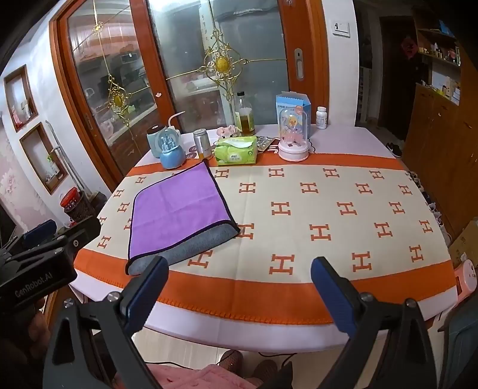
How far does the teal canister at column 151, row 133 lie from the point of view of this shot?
Around 68.1cm
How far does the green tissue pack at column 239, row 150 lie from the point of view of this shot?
Around 56.6cm
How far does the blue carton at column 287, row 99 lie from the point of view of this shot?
Around 58.6cm
